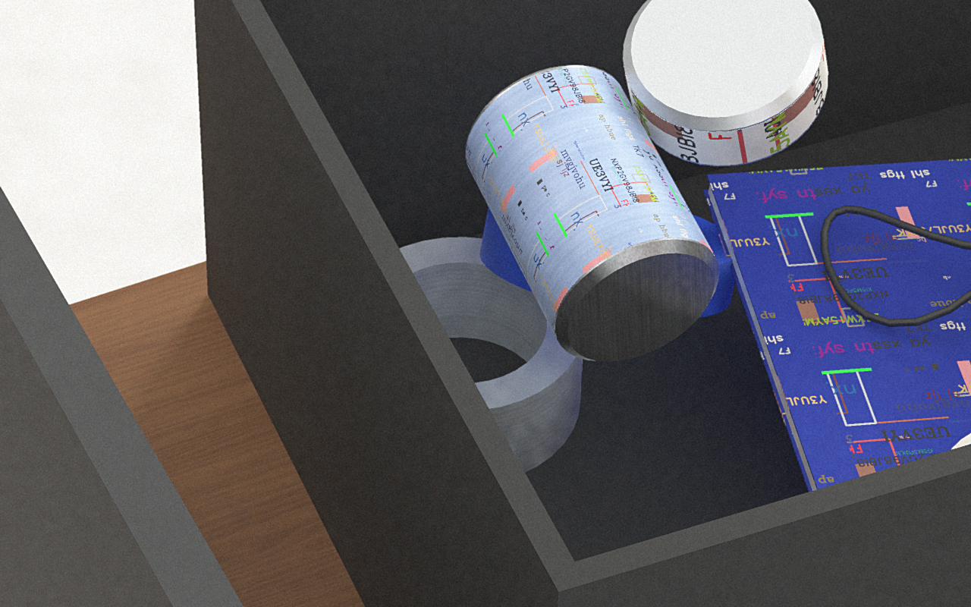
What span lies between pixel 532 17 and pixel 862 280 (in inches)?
7.61

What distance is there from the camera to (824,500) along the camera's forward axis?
135.2cm

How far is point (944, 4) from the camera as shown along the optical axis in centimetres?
178.1

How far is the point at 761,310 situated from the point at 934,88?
25.7 cm

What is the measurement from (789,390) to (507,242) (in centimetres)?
13.5

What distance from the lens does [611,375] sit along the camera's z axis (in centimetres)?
169.7

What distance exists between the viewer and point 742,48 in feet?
5.151

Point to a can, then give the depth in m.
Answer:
(591, 214), 1.526 m

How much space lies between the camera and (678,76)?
5.143ft

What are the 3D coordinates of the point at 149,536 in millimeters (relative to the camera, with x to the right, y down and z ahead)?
(-107, 74, 1190)

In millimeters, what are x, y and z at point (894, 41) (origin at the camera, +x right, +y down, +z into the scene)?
(196, -126, 1784)

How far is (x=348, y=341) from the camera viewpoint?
4.948 ft

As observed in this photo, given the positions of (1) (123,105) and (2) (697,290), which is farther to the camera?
(1) (123,105)

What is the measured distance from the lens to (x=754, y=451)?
5.464ft

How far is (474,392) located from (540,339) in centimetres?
29.3

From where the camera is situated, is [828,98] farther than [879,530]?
Yes

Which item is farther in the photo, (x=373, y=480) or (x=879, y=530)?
(x=373, y=480)

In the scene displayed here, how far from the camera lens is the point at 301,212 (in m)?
1.527
